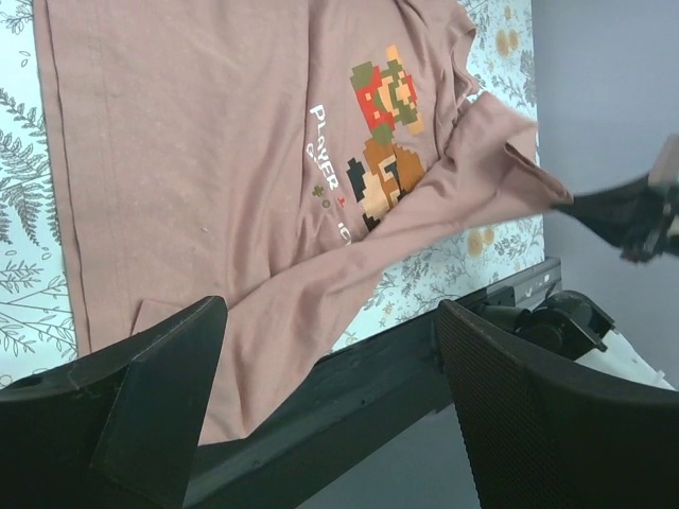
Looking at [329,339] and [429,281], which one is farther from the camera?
[429,281]

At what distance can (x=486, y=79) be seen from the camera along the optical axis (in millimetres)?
576

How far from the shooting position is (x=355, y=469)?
1.378 ft

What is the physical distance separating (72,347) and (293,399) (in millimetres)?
182

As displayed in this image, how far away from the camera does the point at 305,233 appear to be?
0.37 m

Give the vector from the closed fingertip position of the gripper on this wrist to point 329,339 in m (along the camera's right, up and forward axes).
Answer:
(0.000, -0.054, 0.218)

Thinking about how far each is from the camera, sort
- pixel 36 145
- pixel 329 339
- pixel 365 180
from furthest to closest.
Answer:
1. pixel 365 180
2. pixel 329 339
3. pixel 36 145

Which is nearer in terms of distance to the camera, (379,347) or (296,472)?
(296,472)

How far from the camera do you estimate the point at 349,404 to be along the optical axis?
41.2cm

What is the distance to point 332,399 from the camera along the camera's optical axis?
0.40m

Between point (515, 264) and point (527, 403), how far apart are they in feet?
2.02

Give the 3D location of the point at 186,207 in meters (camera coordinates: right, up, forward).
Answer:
(-0.104, 0.037, 0.298)

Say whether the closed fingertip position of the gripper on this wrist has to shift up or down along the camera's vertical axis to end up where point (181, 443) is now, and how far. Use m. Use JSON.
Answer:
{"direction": "down", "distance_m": 0.032}

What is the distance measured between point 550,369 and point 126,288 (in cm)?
25.9

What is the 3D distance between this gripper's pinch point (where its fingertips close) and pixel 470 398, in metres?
0.06

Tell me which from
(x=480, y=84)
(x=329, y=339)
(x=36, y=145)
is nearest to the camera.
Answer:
(x=36, y=145)

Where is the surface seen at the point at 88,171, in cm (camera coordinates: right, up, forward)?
(-15.1, 5.4, 25.6)

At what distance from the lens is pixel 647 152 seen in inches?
24.49

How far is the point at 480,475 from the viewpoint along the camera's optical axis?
106 mm

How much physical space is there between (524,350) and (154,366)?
8.5 cm

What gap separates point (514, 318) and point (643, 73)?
1.420 feet

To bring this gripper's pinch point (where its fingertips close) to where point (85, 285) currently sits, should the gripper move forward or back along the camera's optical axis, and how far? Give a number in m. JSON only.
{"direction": "forward", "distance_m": 0.105}

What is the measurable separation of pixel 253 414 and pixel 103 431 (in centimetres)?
26.1

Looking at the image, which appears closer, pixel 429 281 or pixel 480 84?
pixel 429 281

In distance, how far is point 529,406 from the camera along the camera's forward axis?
0.260 ft

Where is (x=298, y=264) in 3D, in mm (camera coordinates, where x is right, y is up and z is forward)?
(-28, -5, 357)

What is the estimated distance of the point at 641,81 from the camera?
61.4 centimetres
